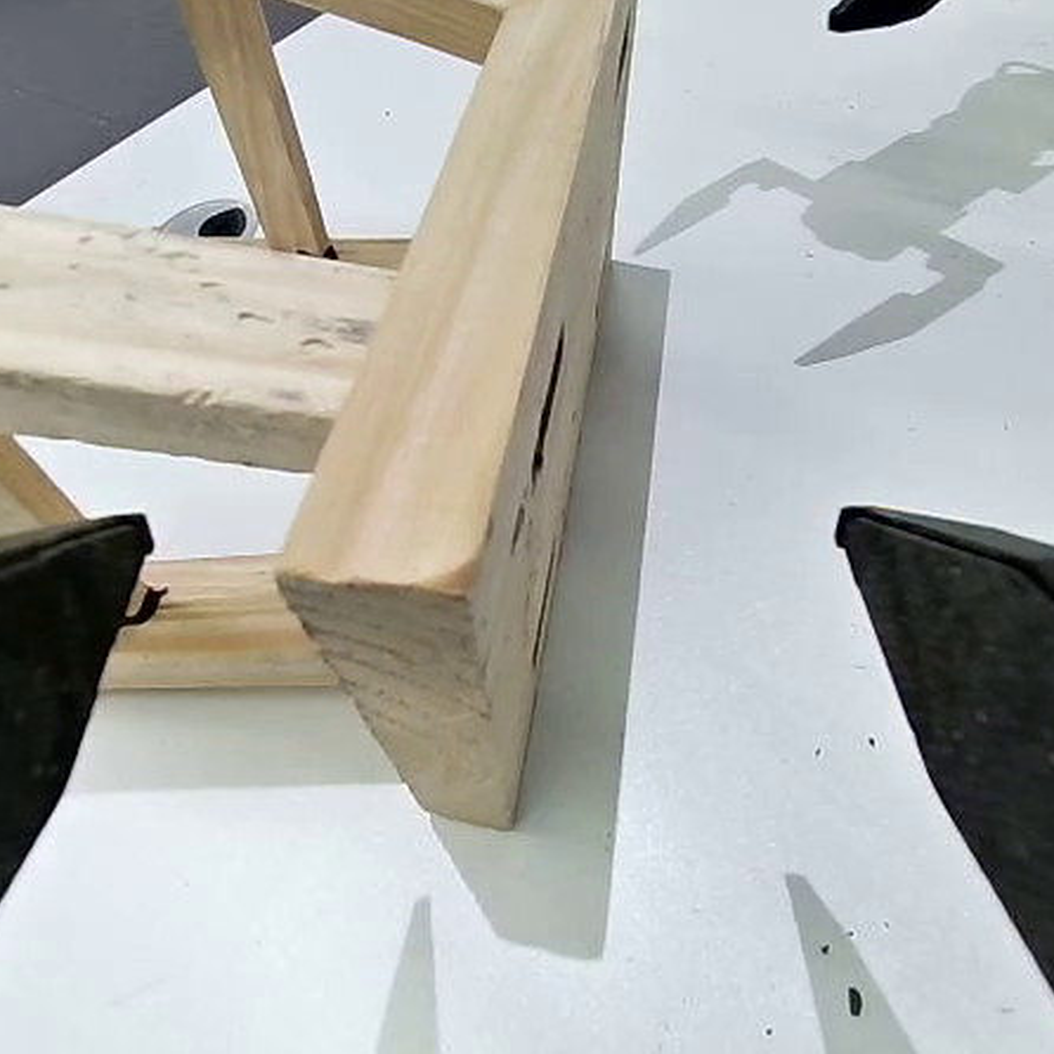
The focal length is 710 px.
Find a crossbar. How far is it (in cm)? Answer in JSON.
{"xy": [258, 114], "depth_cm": 23.8}
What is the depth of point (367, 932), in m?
0.169
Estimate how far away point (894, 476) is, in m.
0.229
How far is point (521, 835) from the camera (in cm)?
17.7
